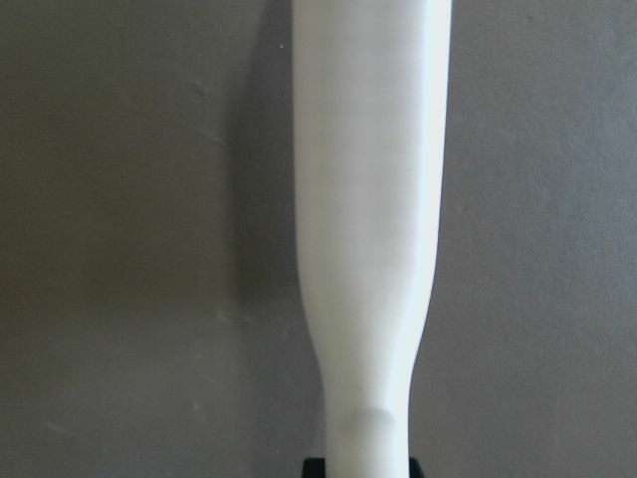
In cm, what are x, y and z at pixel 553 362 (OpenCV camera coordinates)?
(10.2, 5.5, 20.0)

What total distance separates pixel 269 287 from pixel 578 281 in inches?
5.23

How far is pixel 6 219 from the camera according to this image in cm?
19.2

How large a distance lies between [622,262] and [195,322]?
185mm

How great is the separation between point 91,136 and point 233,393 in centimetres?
12.4

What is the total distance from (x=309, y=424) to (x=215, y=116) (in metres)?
0.14

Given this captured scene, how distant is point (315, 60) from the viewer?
5.60 inches

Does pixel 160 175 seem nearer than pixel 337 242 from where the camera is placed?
No

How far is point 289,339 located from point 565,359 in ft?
0.40

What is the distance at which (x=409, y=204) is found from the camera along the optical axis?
141 millimetres

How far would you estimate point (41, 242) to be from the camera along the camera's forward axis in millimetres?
193

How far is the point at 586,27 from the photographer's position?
0.618 feet

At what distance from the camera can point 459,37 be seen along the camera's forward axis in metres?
0.19

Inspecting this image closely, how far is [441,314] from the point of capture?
0.20m

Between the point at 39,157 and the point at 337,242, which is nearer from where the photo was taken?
the point at 337,242

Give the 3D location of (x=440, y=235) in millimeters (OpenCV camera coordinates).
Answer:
(51, -1, 195)

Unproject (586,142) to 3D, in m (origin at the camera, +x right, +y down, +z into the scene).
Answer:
(0.112, -0.040, 0.192)

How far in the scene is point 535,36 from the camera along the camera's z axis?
18.9cm

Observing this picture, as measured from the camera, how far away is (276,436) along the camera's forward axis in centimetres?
20.2

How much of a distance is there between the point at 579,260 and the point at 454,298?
5.6cm
